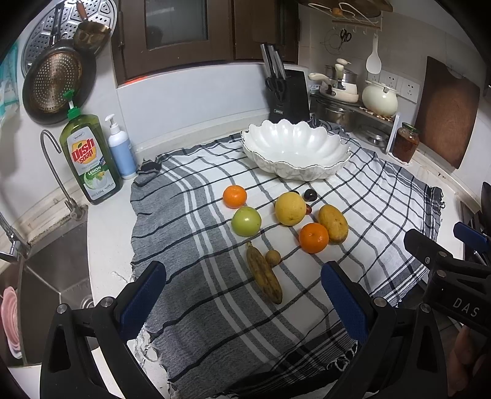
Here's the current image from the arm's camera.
Horizontal position check: is the checked cloth at pixel x=190, y=245 right or left of the mango in the image? -> left
The camera is staying still. Which way should the dish soap bottle move so it's centred from side to side in the photo? -> right
The green apple is the destination. Which way should the dish soap bottle be pushed: left or right? -> right
